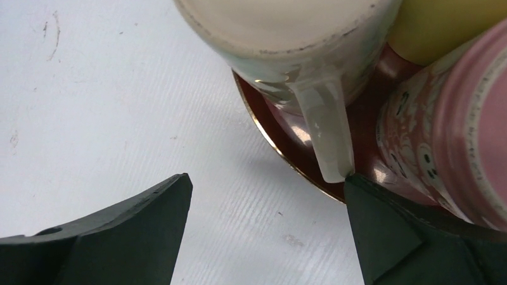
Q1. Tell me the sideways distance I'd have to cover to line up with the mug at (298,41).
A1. right 0.009 m

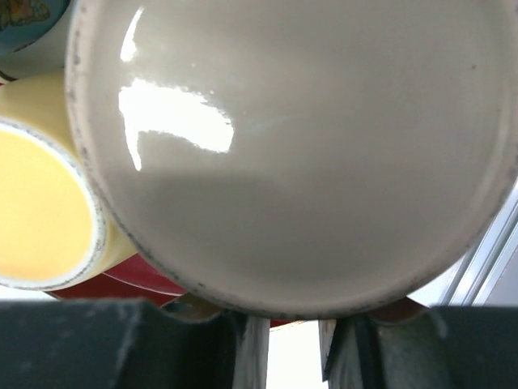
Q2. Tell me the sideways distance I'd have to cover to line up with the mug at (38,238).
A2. left 0.077 m

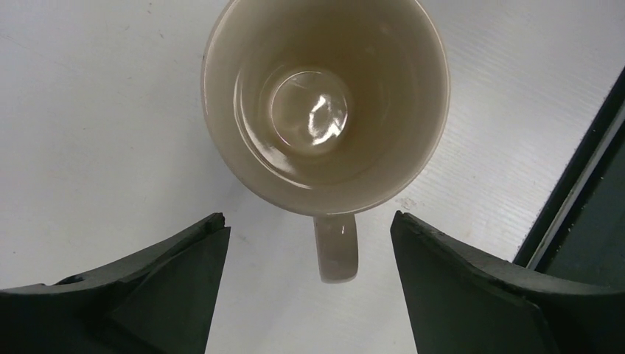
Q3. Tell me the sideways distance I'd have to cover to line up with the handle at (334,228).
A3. right 0.011 m

